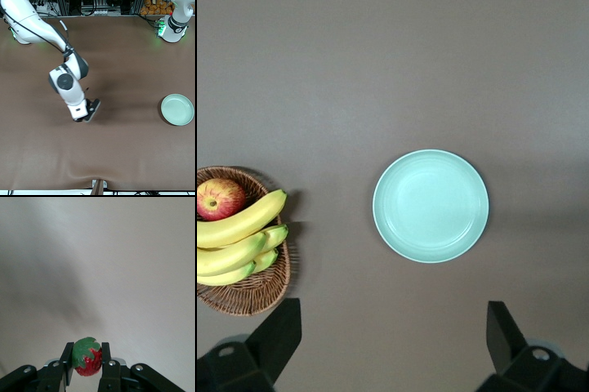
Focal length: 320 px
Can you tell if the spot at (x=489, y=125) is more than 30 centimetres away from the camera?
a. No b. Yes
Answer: b
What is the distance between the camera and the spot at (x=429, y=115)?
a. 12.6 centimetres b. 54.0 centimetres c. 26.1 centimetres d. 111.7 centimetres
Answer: b
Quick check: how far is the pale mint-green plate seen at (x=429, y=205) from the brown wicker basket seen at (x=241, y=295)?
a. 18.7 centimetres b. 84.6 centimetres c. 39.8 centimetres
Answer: c
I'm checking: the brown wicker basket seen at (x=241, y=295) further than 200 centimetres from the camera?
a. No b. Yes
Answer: a
